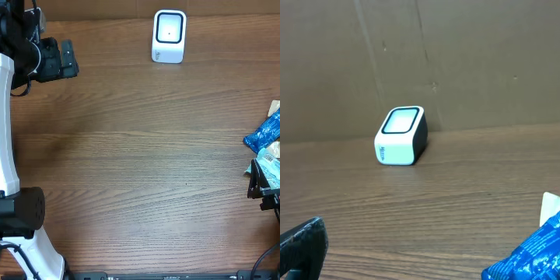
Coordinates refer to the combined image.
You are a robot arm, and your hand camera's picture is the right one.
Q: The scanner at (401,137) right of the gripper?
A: No
